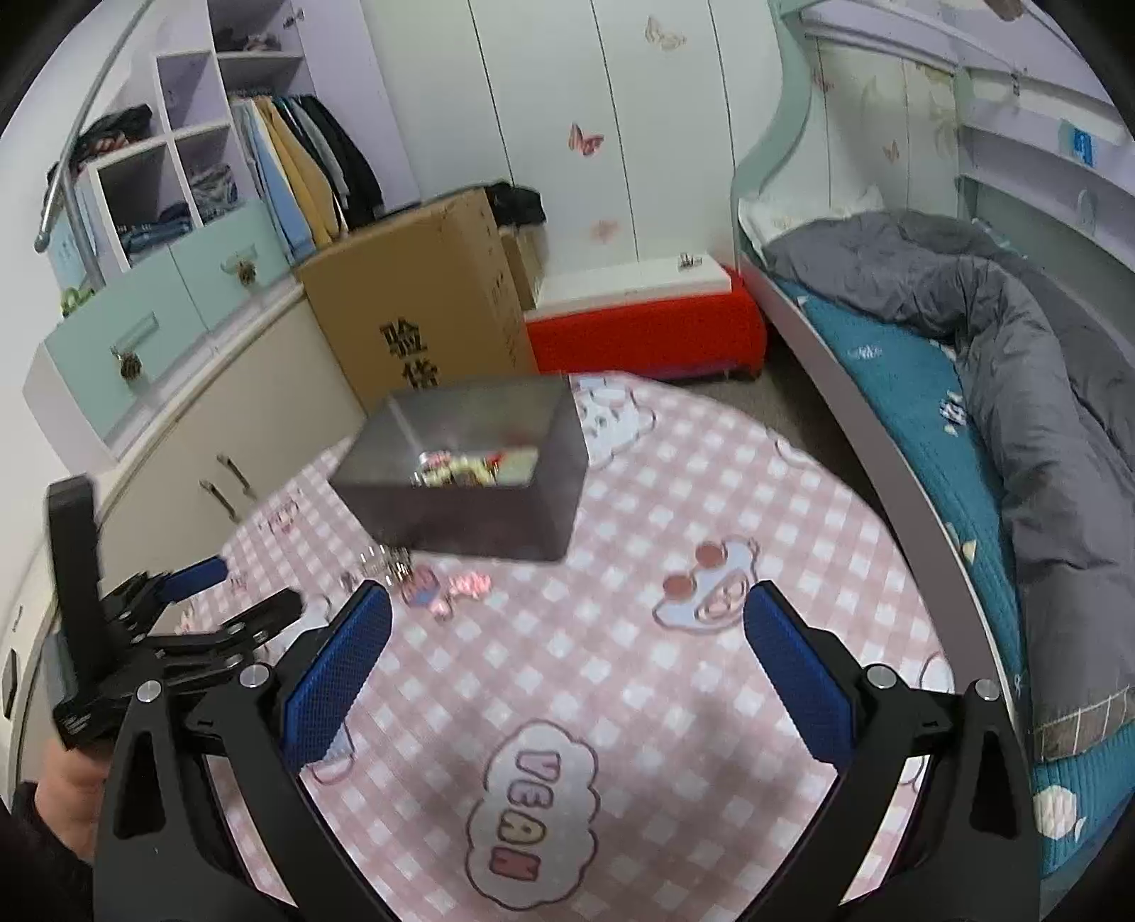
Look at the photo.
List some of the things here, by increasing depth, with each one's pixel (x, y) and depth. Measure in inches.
dark gray box: [534, 520]; 8.8 in
yellow shirt: [311, 189]; 34.8 in
cardboard box: [425, 296]; 35.6 in
black jacket: [366, 204]; 45.7 in
white pillow: [763, 220]; 46.9 in
cardboard box: [523, 246]; 50.4 in
red storage box: [696, 335]; 51.9 in

